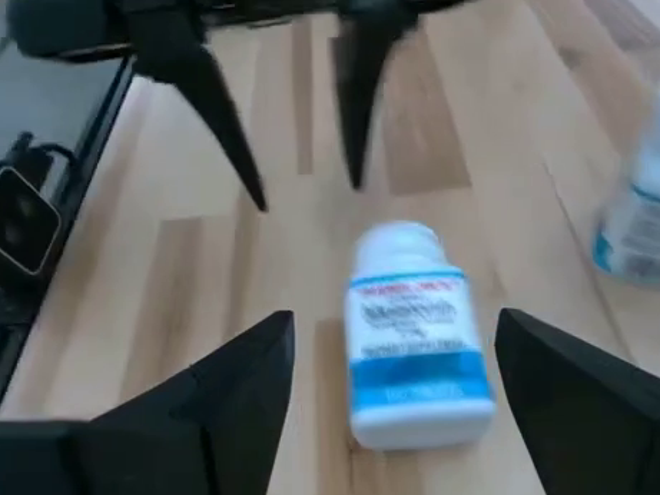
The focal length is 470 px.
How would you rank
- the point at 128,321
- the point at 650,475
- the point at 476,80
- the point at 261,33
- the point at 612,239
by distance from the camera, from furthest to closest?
the point at 261,33
the point at 476,80
the point at 128,321
the point at 612,239
the point at 650,475

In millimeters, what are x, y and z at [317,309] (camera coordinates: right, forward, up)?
(-6, 222, -30)

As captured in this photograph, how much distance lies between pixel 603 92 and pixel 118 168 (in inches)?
12.77

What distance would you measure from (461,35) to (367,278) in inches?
10.82

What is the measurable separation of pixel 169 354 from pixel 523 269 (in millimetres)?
172

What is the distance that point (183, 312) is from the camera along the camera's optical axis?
0.755 feet

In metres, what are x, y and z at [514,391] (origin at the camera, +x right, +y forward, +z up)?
(0.038, 0.094, -0.030)

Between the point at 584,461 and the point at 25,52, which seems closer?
the point at 584,461

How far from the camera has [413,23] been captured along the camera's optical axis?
192 mm

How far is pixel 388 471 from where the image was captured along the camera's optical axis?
173 mm

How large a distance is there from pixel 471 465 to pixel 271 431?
4.55 inches

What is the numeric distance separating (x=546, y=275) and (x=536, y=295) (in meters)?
0.013

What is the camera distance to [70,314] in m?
0.238

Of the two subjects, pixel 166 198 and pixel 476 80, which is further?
pixel 476 80

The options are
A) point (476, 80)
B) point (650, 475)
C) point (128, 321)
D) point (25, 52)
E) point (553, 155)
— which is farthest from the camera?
point (476, 80)

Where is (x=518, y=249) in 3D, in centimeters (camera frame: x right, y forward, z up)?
(9.6, 23.1, -0.1)

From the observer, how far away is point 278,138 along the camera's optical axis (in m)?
0.309

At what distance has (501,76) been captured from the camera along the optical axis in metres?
0.327

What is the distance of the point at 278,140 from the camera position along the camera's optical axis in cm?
30.7

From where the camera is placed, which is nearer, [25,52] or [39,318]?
[25,52]

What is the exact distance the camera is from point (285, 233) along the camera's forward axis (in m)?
0.255

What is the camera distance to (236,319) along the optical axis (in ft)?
0.734

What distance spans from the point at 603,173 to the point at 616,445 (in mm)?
236
